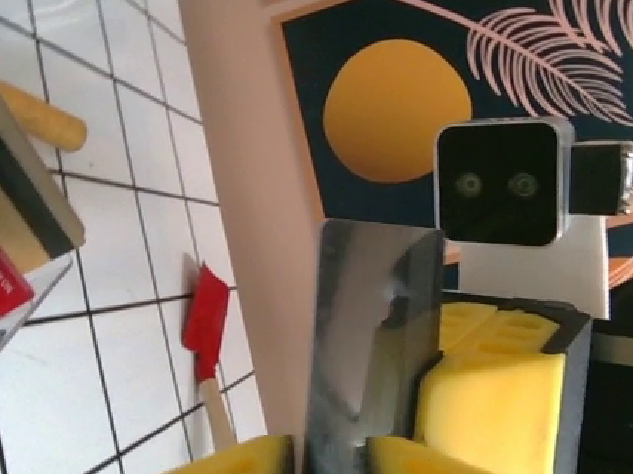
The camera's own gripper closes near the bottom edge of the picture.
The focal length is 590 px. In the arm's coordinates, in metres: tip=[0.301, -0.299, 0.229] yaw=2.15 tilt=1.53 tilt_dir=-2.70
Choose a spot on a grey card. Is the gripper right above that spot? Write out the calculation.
Grey card: at (360, 381)
Where the gripper would land: (329, 462)
Offset right in the picture ≈ -0.005 m, ignoring height (the point only appears right of the landing spot because of the viewpoint)
Offset up in the picture ≈ 0.010 m
Picture right, in the arm's axes = (cos(yaw), sin(yaw)) = (cos(2.15), sin(2.15)) = (-0.547, 0.837)
Picture up, in the arm's axes = (-sin(yaw), cos(yaw)) = (-0.837, -0.547)
Move = offset right × picture right + offset up × picture up = -0.005 × (-0.547, 0.837) + 0.010 × (-0.837, -0.547) = (-0.006, -0.010) m
Target = tip + move = (0.301, -0.299) + (-0.006, -0.010) = (0.295, -0.309) m
Distance to move = √((-0.006)² + (-0.010)²) = 0.012 m
Lined up (within 0.02 m)? 0.012 < 0.02, so yes
